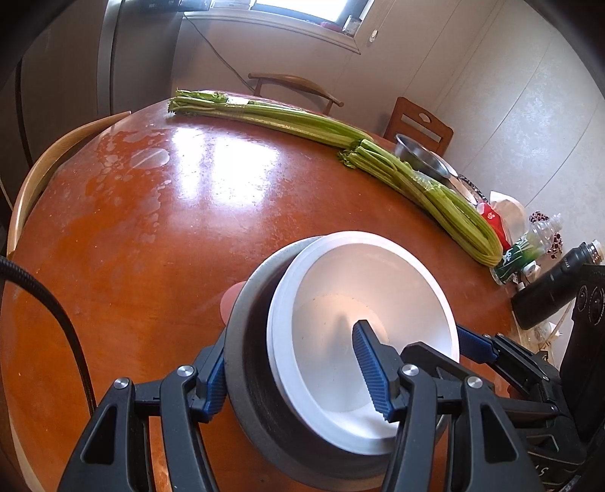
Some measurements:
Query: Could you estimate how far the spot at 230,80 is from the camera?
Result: Around 0.870 meters.
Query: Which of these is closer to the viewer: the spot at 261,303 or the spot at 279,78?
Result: The spot at 261,303.
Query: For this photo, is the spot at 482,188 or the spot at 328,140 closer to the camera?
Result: The spot at 328,140.
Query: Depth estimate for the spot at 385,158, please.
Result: Around 0.379 meters.
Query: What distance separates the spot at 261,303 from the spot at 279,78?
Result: Around 1.212 meters.
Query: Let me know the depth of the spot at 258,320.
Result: Around 0.089 meters.
